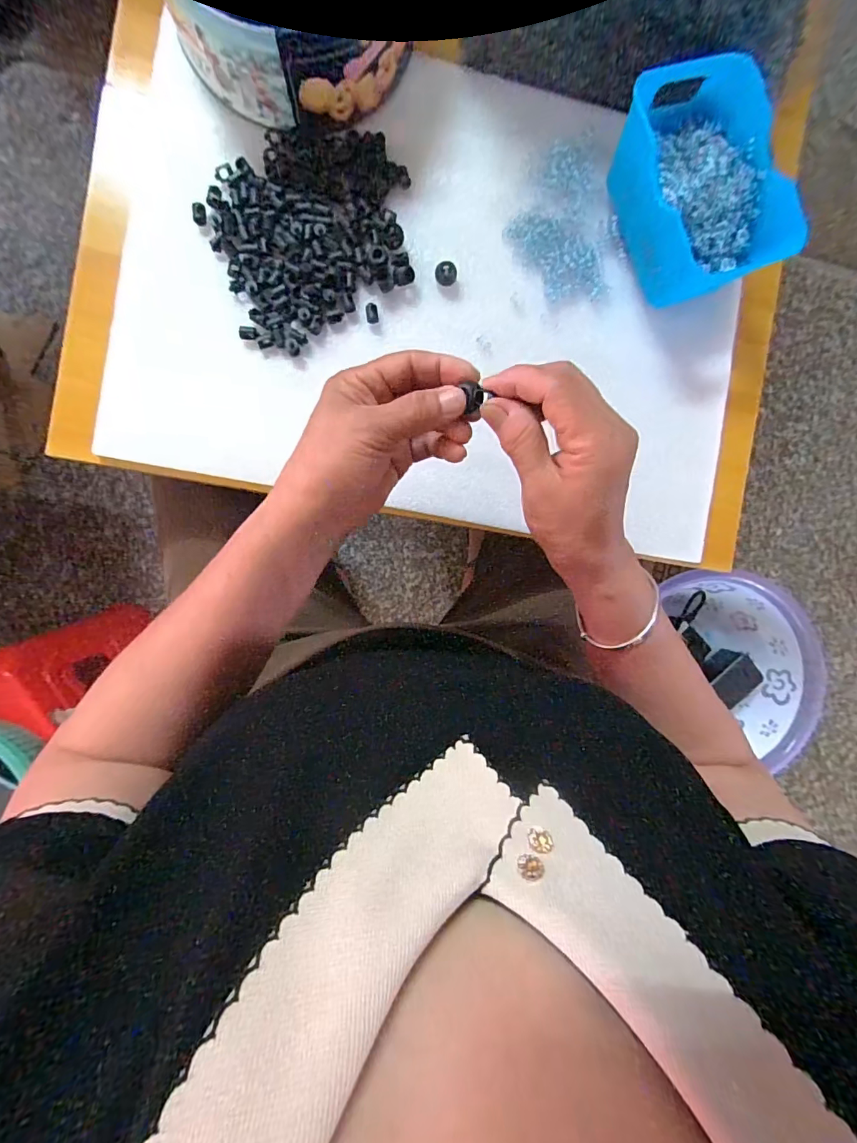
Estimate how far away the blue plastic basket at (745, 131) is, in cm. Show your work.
Edge pixels: (656, 67), (725, 286)
Actual size ~ 18.5 cm
Size in the image = sqrt((725 - 656)**2 + (286 - 67)**2) = 230 px
Focal length ~ 450 px
Distance from the camera = focal length * actual size / size in the image = 450 * 18.5 / 230 = 36.2 cm
